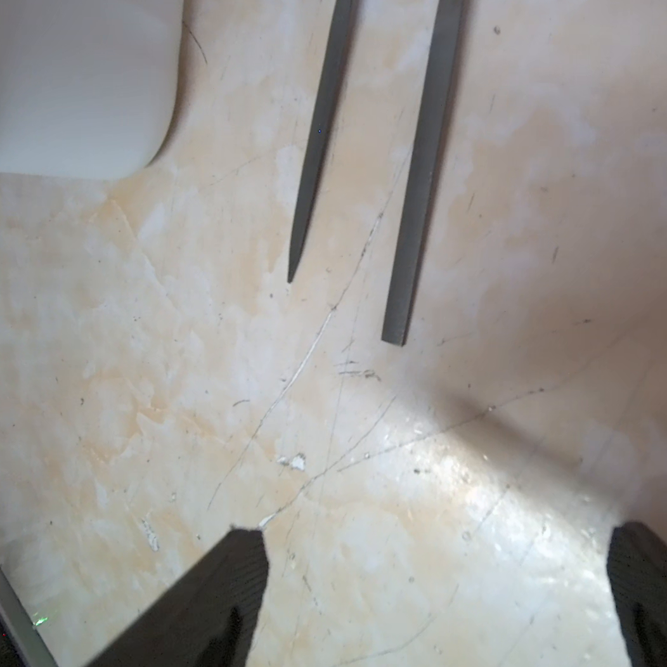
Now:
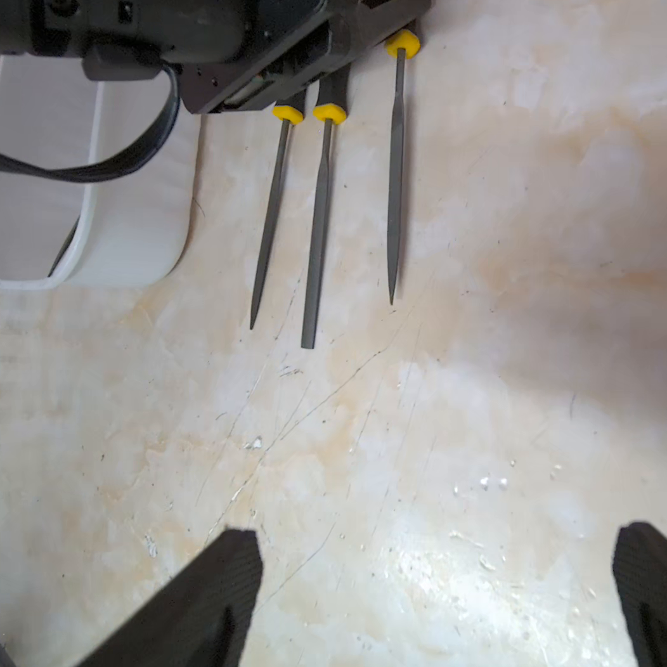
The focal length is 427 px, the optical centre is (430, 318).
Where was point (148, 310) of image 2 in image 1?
[125, 210]
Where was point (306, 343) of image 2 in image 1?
[391, 335]
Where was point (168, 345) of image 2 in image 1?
[159, 273]
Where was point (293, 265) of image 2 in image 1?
[372, 183]
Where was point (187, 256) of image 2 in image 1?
[181, 133]
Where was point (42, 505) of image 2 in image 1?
[19, 432]
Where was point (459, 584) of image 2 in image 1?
out of view
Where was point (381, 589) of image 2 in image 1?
out of view
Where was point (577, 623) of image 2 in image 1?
out of view
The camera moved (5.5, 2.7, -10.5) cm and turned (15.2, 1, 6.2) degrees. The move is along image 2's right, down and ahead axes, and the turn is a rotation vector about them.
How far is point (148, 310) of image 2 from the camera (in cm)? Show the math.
Same point in image 1: (125, 210)
Lens distortion: small, but non-square pixels can throw off triangulation
Depth by eye ≈ 30.7 cm
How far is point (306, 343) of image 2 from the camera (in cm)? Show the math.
Same point in image 1: (391, 335)
Lens distortion: small
With the camera's turn undone = (391, 335) rotated by (-15.2, -1, -6.2) degrees = (390, 457)
Parallax in y = 457 - 343 = 114 px
Pixels from centre = 457 - 318 = 139 px
Depth = (focal length · move down - pixels from centre · move ahead) / parallax = (427 · 2.7 - 139 · (-10.5)) / 114 = (1152.9 - (-1459.5)) / 114 = 2612.4 / 114 = 22.9 cm
